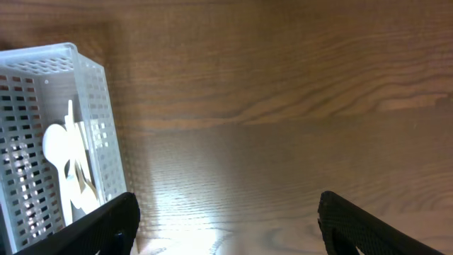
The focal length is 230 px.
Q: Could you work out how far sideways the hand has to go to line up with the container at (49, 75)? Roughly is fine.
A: 27 centimeters to the left
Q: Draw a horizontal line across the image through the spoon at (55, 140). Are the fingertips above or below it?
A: below
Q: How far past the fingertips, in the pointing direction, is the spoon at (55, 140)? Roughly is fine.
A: 23 centimeters
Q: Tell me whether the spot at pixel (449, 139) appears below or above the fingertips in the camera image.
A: above
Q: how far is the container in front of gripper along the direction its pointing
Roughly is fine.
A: 28 centimeters
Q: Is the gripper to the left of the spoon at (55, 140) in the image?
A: no
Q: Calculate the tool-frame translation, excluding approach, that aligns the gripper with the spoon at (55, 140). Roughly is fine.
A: 26 centimeters to the left, then 9 centimeters down
